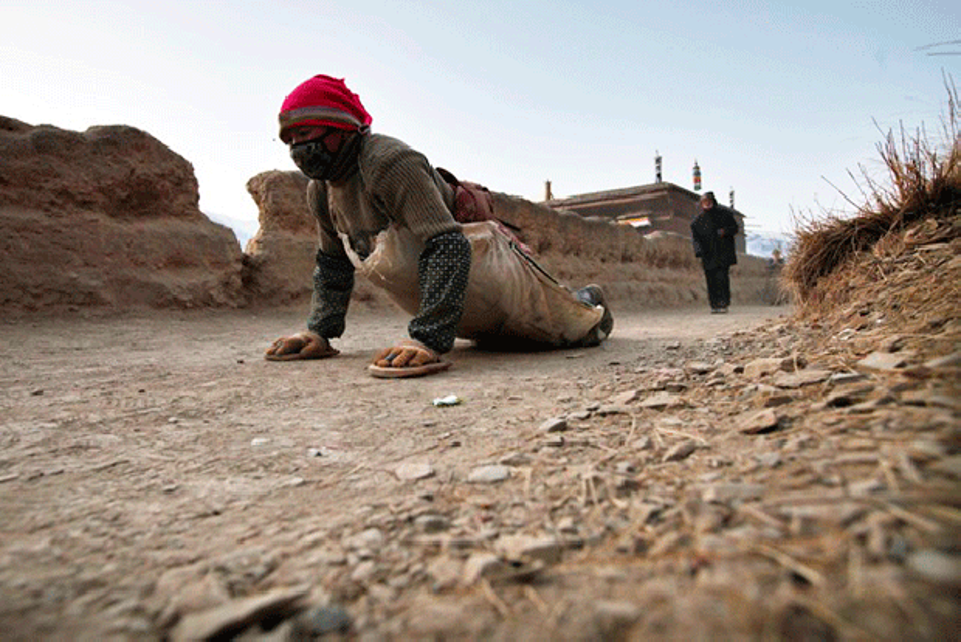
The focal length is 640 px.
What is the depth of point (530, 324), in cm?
193.6
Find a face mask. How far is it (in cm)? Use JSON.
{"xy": [326, 158], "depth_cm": 162.9}
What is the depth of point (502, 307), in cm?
184.2
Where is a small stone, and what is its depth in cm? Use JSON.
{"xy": [530, 548], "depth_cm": 66.3}
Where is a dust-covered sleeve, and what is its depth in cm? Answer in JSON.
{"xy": [437, 239], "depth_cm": 161.6}
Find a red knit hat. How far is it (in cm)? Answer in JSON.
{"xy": [323, 106], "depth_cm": 159.2}
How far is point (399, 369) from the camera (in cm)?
150.1
